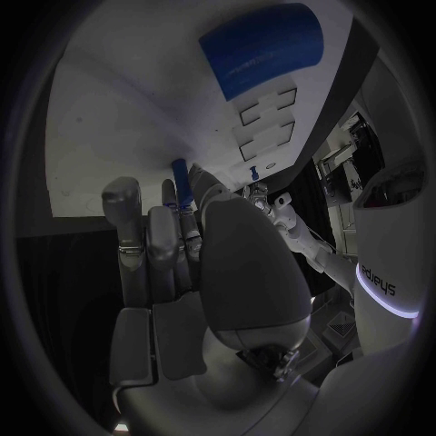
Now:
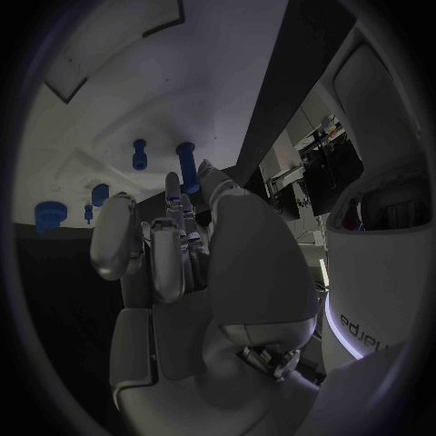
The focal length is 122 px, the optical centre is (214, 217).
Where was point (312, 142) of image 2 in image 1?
[358, 121]
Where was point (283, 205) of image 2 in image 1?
[335, 188]
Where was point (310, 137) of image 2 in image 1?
[354, 117]
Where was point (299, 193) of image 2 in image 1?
[352, 174]
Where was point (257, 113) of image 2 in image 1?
[308, 141]
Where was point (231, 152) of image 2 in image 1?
[292, 159]
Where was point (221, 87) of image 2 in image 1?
[292, 140]
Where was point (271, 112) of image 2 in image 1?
[315, 137]
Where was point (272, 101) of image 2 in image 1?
[316, 134]
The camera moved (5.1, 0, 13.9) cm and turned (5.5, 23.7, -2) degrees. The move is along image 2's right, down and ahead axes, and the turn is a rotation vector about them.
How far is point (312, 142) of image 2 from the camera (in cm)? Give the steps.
In image 1: (358, 121)
Lens distortion: too large to triangulate
Estimated depth ≈ 81.1 cm
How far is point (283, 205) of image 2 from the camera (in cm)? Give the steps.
In image 1: (335, 188)
Lens distortion: too large to triangulate
Estimated depth ≈ 145.2 cm
